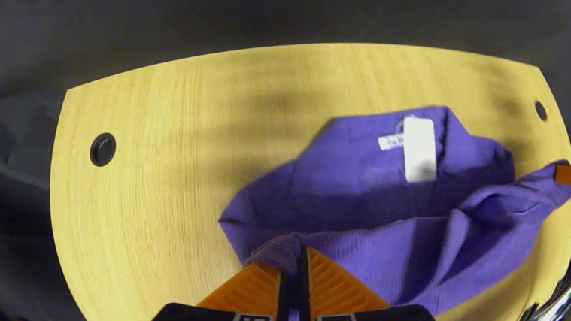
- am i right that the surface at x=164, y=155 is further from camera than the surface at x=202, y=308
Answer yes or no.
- Yes
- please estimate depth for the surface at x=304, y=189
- About 282 mm
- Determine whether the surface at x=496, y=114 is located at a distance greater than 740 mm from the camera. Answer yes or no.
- No
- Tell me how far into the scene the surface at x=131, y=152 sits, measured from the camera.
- About 308 mm
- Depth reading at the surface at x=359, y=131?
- About 296 mm
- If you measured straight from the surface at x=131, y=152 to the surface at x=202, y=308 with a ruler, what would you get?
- About 319 mm
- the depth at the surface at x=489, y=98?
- About 307 mm
